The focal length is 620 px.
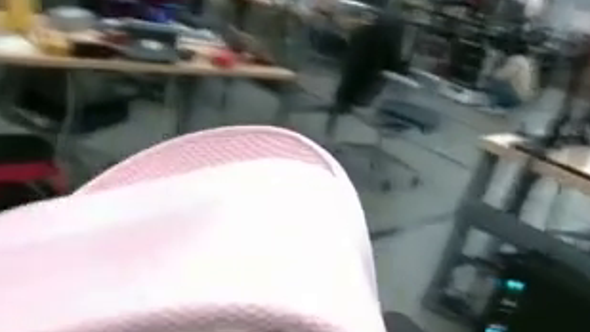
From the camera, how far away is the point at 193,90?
305.5 centimetres

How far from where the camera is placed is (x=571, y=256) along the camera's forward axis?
2.356 m

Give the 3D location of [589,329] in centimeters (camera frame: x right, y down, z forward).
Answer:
(107.7, 59.5, 218.8)

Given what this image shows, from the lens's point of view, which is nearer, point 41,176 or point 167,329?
point 167,329

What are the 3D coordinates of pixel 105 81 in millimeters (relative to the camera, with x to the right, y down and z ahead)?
(-855, -378, 2875)

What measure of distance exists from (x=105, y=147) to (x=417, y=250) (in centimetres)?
173.0

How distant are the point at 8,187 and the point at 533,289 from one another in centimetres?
210.3

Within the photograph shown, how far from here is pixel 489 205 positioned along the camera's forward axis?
2605 mm

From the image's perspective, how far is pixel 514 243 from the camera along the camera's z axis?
8.251ft

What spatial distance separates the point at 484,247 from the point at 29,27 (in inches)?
83.13

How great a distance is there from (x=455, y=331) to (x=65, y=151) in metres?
1.838

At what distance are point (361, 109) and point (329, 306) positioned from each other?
153.54 inches

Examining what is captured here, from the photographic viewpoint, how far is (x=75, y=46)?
2261mm

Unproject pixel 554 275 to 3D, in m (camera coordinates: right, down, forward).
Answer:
(0.985, 0.416, 2.295)

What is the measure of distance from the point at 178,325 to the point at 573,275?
2480mm

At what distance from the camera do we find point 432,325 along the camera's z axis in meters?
2.644

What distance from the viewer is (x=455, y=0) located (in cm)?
475.7

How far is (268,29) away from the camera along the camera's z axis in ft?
12.571

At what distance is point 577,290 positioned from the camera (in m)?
2.229
